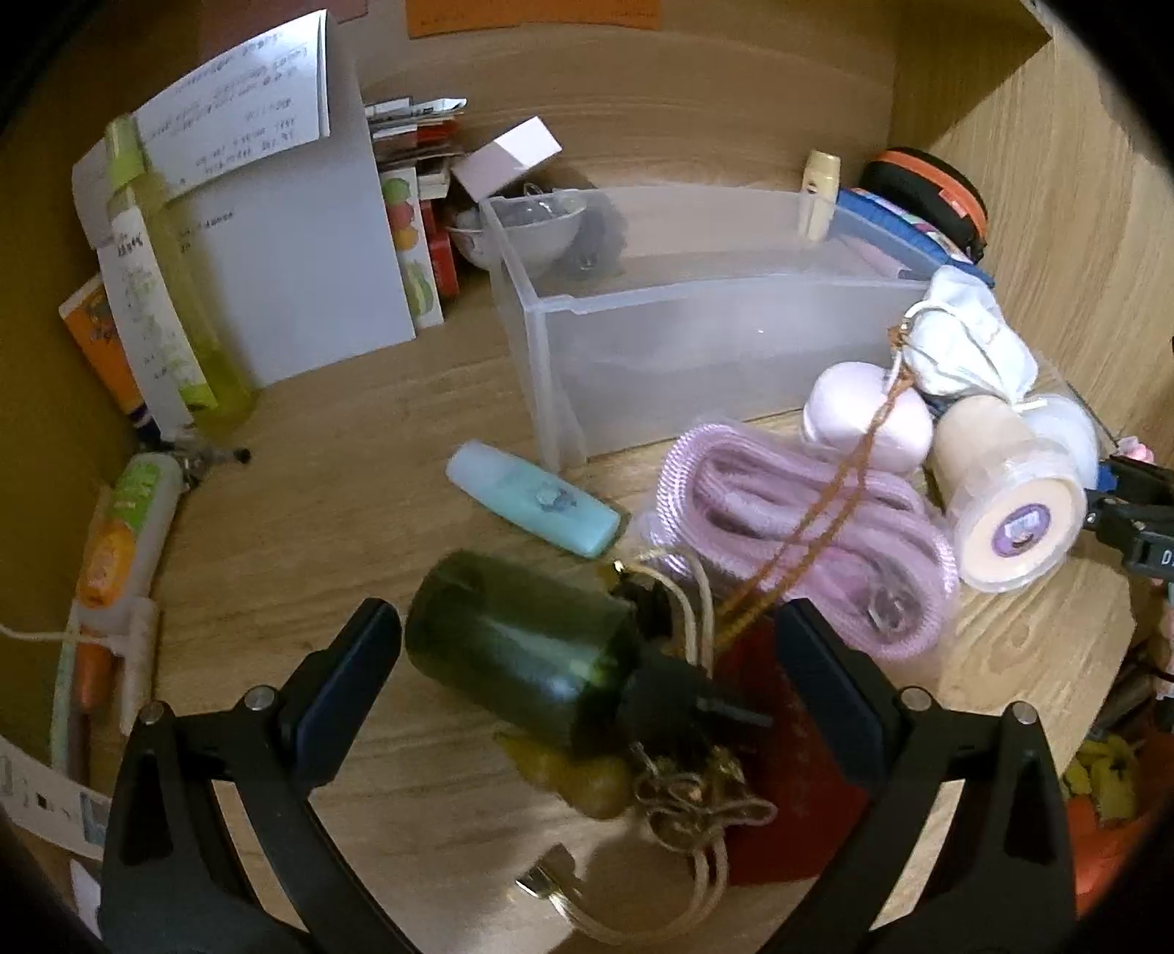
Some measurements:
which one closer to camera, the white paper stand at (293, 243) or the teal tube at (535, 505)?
teal tube
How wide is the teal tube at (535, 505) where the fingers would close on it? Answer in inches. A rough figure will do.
1
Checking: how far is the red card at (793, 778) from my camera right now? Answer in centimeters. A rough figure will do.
9
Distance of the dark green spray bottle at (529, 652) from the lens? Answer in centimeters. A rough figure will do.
9
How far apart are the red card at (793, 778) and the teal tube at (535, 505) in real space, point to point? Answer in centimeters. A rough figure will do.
12
